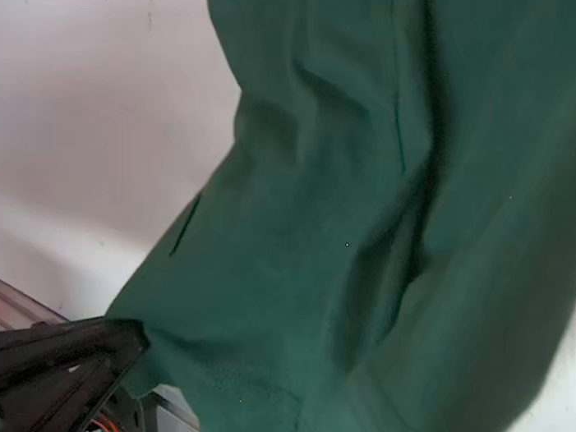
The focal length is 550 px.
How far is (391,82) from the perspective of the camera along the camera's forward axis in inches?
7.35

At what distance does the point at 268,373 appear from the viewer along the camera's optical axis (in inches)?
9.15

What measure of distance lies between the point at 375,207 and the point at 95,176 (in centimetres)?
27.9

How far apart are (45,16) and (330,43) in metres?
0.317

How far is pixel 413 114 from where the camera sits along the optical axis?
0.180 metres

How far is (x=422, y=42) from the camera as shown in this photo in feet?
0.578

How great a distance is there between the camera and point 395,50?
183 millimetres

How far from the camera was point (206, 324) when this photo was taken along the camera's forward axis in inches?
9.26

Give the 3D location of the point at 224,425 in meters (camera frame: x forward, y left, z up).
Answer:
(0.233, 0.022, -0.078)

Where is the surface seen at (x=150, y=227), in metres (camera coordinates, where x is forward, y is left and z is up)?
(0.374, 0.082, -0.006)

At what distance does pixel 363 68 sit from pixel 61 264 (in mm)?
380

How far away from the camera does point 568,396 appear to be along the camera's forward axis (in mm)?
174

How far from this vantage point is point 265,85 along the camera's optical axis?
0.242 meters

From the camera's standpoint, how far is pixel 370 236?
0.644ft

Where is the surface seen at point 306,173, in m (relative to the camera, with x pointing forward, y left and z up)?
(0.213, -0.008, 0.015)
